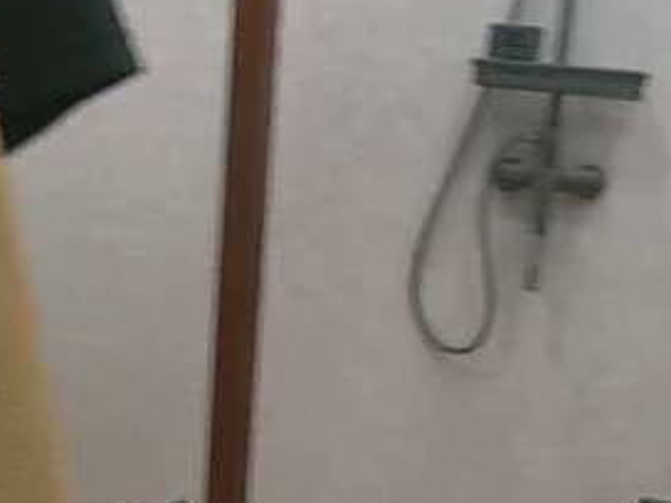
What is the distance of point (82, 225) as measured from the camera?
1.646 metres

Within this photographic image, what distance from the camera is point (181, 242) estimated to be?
1605 millimetres

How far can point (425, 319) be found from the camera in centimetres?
152.3

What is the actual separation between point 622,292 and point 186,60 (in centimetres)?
86.7

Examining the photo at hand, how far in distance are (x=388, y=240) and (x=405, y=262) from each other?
4.9 cm

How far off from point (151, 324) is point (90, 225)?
0.722 ft

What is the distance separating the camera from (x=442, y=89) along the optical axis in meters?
1.490

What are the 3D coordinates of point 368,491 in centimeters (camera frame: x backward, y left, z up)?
(-156.7, -6.1, -44.0)

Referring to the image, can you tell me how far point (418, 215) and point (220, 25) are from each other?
0.487 m

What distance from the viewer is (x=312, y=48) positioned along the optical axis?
1.530 meters

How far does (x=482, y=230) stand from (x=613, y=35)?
0.381 meters

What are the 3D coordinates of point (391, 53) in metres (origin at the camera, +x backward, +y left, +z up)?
(-1.503, -0.095, 0.339)

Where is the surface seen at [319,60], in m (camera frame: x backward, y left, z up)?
(-1.529, 0.028, 0.332)

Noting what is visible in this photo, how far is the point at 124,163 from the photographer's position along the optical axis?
1619 mm

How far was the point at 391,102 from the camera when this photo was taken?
4.948 feet

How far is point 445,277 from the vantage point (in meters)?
1.511

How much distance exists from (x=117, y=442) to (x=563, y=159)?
97.9 centimetres

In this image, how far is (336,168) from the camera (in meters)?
1.535
